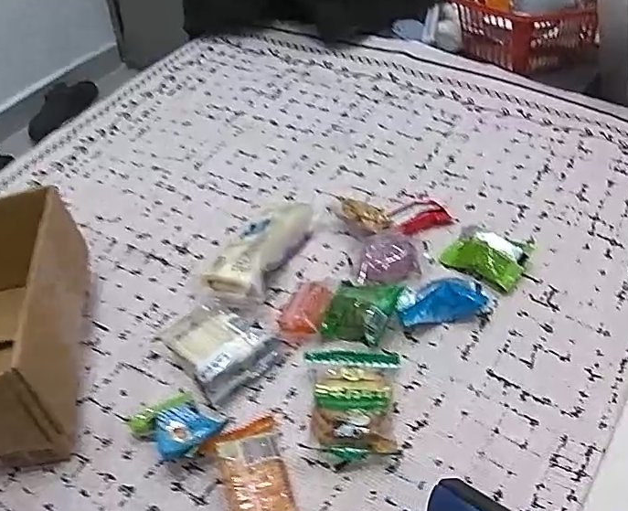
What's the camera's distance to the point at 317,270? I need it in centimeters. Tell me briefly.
The point at 317,270 lies at roughly 53.8cm from the camera.
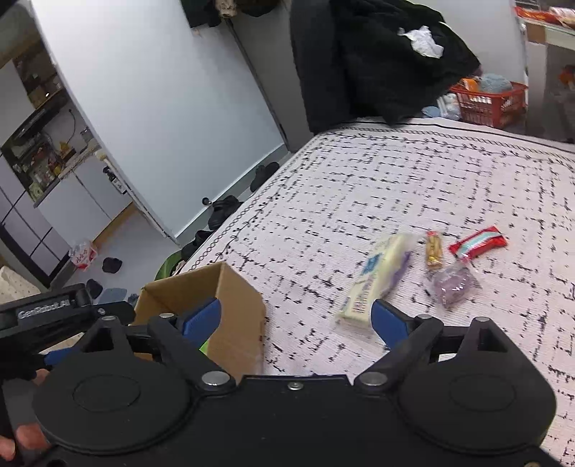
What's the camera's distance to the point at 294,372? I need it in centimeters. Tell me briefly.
The point at 294,372 lies at roughly 25.9cm from the camera.
